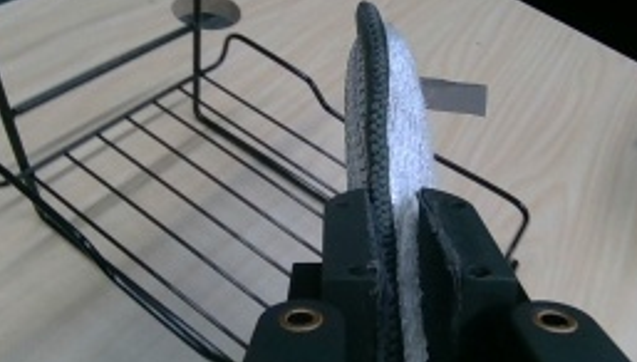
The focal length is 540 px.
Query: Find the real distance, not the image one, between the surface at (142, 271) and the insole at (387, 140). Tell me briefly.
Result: About 173 mm apart.
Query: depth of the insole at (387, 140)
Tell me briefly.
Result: Somewhere near 122 mm.
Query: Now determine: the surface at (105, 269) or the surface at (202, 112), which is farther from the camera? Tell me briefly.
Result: Looks like the surface at (202, 112).
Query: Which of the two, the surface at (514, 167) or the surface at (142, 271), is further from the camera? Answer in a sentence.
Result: The surface at (514, 167) is more distant.
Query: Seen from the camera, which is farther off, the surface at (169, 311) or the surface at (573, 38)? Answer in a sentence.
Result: The surface at (573, 38) is the farther one.
